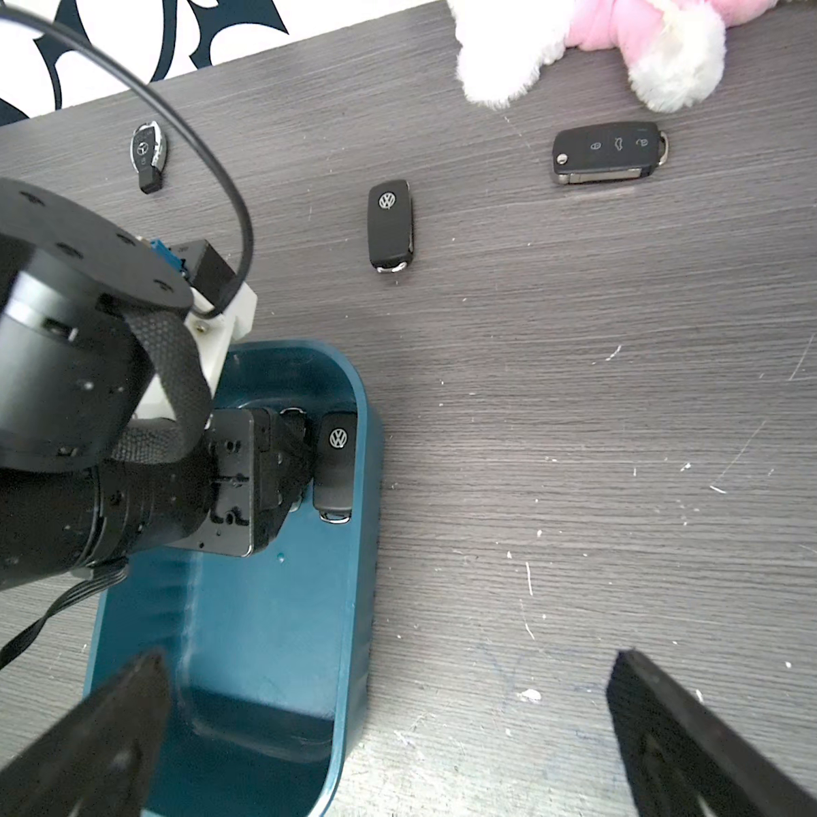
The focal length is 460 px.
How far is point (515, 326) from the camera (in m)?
0.308
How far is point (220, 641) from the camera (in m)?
0.316
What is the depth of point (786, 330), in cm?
25.6
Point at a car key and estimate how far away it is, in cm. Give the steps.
Location: (609, 151)
Edges: (607, 123), (612, 180)
Size in pixels = sqrt((612 - 607)**2 + (180 - 123)**2) = 57 px
Real size ~ 3.6 cm
Depth = focal length * real size / size in pixels = 460 * 3.6 / 57 = 29.1 cm
